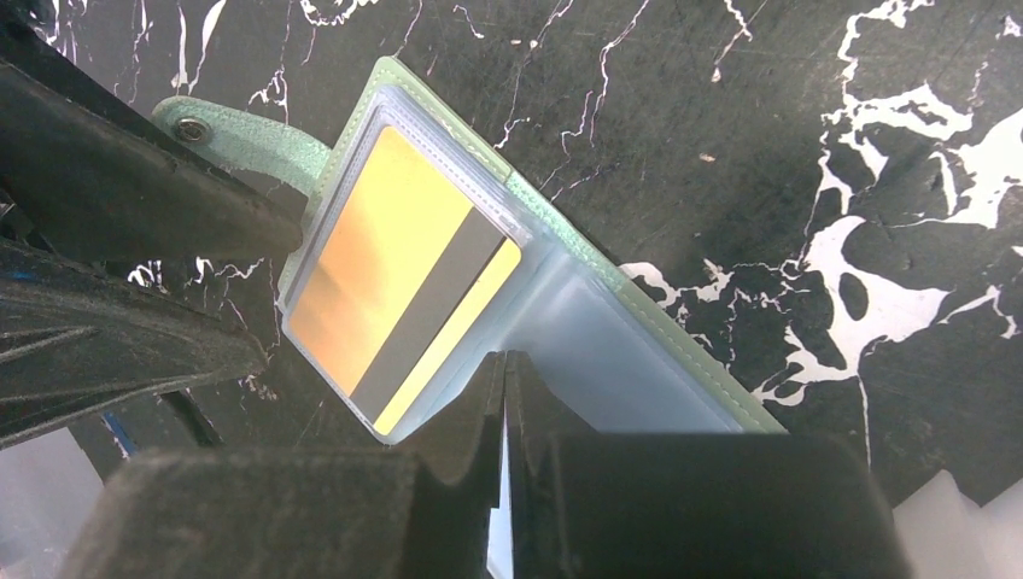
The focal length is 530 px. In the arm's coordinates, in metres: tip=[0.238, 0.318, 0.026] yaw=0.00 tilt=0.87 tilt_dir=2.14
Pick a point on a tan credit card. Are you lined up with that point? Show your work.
Tan credit card: at (416, 262)
Going straight down, the gripper lands at: (506, 347)
Error right in the image ≈ -0.021 m
Error up in the image ≈ 0.026 m
Image right, in the arm's axes = (cos(yaw), sin(yaw)) = (cos(0.00), sin(0.00)) = (1.000, 0.000)
Image up, in the arm's axes = (-sin(yaw), cos(yaw)) = (0.000, 1.000)
Move = error right * image right + error up * image up = -0.021 * (1.000, 0.000) + 0.026 * (0.000, 1.000) = (-0.021, 0.026) m
Target = tip + move = (0.238, 0.318) + (-0.021, 0.026) = (0.217, 0.344) m
Length of the move = sqrt((-0.021)^2 + 0.026^2) = 0.033 m
Lined up (within 0.02 m)? 0.033 >= 0.02, so no
